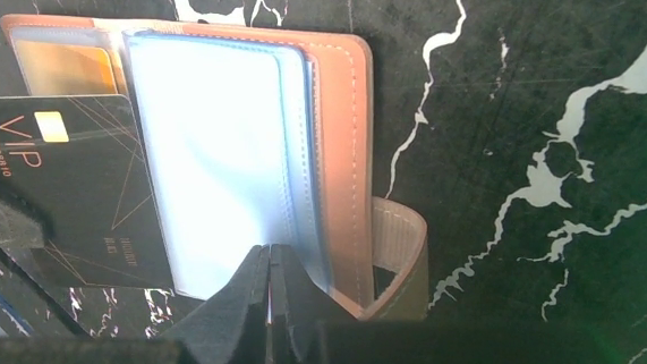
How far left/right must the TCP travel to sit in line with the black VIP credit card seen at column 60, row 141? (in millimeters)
left by 68
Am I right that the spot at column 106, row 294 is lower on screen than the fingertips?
Yes
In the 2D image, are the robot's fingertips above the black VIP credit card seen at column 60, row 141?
No
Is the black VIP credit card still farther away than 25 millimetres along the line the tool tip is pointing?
Yes
